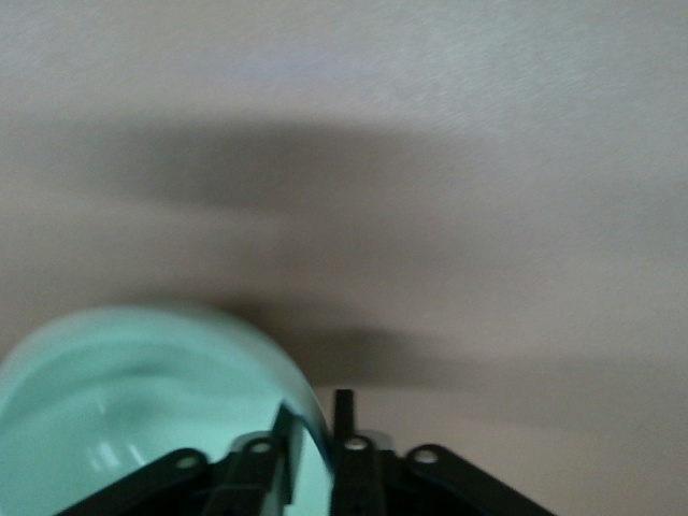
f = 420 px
Tell me the distance between the camera and the spot at column 510, row 352. Give it in millimeters. Tell me briefly.
I'd say 179 millimetres.
Can you measure the spot at column 592, row 260 to the green bowl at column 129, row 398? Give it in millimeters. Tell me briefly.
Looks like 196 millimetres.
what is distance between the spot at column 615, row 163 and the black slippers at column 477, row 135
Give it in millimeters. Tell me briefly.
I can't spot any black slippers.
